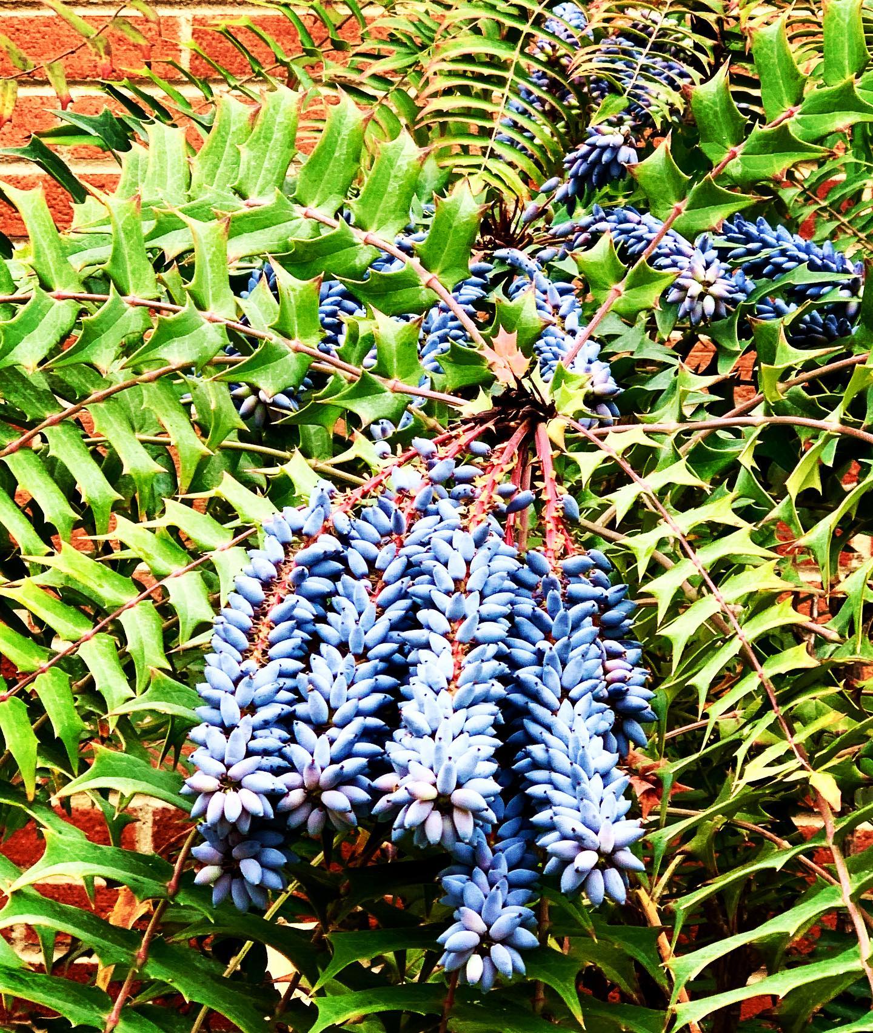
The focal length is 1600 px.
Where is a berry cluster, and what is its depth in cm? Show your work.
Pixel: (428, 696)
Edges: (370, 481), (494, 981)
Span in the image = sqrt((494 - 370)**2 + (981 - 481)**2) = 515 px
Actual span ~ 22.3 cm
Depth = focal length * actual span / span in the image = 1600 * 22.3 / 515 = 69.3 cm
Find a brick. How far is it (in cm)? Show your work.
Pixel: (255, 43)
Edges: (191, 56), (359, 31)
Span in the image = sqrt((359 - 191)**2 + (56 - 31)**2) = 170 px
Actual span ~ 17.0 cm
Depth = focal length * actual span / span in the image = 1600 * 17.0 / 170 = 160.0 cm
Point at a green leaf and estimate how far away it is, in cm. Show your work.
Pixel: (97, 865)
Edges: (39, 858), (188, 896)
Span in the image = sqrt((188 - 39)**2 + (896 - 858)**2) = 154 px
Actual span ~ 7.4 cm
Depth = focal length * actual span / span in the image = 1600 * 7.4 / 154 = 76.9 cm
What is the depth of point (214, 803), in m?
0.67
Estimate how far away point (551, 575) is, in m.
0.73
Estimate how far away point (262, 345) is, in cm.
84.5
